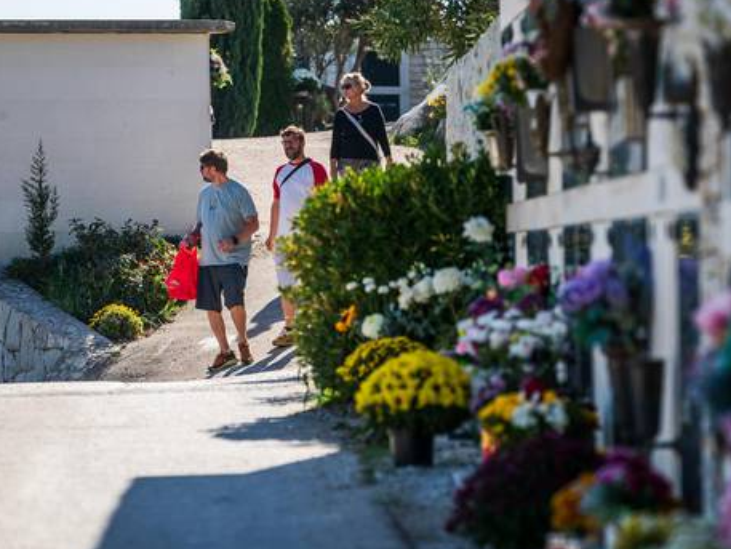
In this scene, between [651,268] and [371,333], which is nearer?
[651,268]

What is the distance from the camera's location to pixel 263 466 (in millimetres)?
16903

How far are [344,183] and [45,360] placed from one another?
1292 centimetres

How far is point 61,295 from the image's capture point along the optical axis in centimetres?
3436

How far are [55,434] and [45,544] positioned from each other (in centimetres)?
677

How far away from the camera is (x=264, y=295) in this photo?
33.7 meters

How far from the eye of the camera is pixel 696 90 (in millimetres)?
10926

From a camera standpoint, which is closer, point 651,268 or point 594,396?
point 651,268

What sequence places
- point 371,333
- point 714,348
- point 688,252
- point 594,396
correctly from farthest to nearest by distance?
point 371,333 → point 594,396 → point 688,252 → point 714,348

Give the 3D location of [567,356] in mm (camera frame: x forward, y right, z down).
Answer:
(15365, 963, 390)

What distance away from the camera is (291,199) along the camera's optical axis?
26516 mm

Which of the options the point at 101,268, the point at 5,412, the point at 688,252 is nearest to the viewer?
the point at 688,252

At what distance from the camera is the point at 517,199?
1912 centimetres

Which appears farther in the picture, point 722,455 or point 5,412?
point 5,412

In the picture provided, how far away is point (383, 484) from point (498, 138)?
123 inches

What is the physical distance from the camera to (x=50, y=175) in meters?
36.7

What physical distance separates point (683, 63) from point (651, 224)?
2.40 metres

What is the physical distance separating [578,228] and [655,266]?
9.86 ft

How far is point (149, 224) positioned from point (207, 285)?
974 centimetres

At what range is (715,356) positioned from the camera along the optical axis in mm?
9139

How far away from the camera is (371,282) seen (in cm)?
1940

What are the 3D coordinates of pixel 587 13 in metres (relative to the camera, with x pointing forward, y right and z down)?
(12.42, 0.86, -1.01)

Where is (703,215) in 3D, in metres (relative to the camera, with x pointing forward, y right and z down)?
(11.27, 1.18, -0.21)
